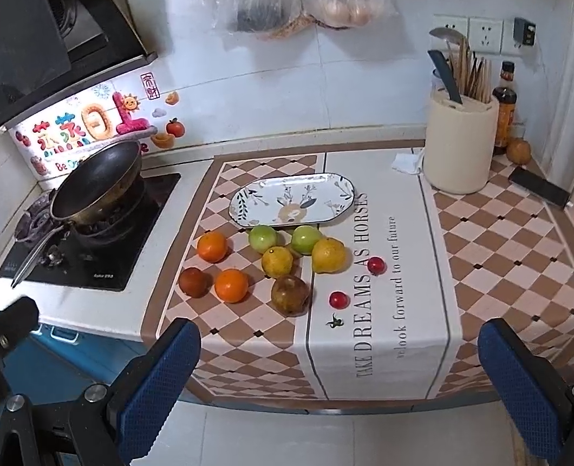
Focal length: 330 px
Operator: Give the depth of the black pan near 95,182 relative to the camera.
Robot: 86.5 centimetres.
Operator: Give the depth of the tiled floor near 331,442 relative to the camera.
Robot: 102.3 centimetres.
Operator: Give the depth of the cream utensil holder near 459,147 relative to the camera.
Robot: 57.5 centimetres.
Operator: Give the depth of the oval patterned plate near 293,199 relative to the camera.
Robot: 74.2 centimetres.
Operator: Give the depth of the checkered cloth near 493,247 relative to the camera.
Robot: 54.2 centimetres.
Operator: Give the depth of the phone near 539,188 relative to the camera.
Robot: 59.7 centimetres.
